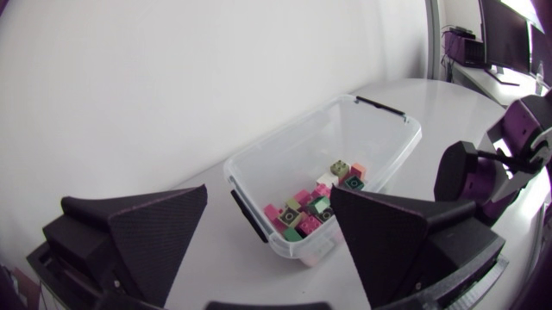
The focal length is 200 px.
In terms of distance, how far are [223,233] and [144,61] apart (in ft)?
1.50

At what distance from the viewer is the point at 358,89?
762mm

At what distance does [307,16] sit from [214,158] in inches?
23.15

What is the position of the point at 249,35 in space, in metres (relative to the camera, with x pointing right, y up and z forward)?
(-0.054, 0.314, 0.524)

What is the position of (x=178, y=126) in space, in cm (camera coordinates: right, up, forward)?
(-25.0, 4.0, 51.0)

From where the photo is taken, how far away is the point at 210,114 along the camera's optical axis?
55.1 centimetres

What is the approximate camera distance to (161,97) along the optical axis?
1.511 feet

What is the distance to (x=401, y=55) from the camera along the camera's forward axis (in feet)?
2.39

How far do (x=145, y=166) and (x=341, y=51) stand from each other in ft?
2.68

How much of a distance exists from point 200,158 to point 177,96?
8.03 inches

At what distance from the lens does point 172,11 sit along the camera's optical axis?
1.287ft

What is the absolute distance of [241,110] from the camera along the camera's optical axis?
595mm

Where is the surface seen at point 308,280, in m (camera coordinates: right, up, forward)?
(0.058, -0.202, 0.225)

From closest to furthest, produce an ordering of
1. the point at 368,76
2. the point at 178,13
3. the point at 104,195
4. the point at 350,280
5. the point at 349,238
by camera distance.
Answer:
the point at 349,238 < the point at 350,280 < the point at 178,13 < the point at 104,195 < the point at 368,76

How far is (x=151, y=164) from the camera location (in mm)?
495

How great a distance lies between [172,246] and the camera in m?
0.06

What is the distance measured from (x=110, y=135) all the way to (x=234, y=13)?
49.3 cm

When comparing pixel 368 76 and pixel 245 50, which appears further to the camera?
pixel 368 76

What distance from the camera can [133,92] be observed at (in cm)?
41.5

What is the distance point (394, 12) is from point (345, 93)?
545mm

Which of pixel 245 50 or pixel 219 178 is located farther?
pixel 219 178

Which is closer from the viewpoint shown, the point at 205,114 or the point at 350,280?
the point at 350,280

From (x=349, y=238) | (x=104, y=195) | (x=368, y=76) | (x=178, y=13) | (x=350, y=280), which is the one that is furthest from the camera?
(x=368, y=76)
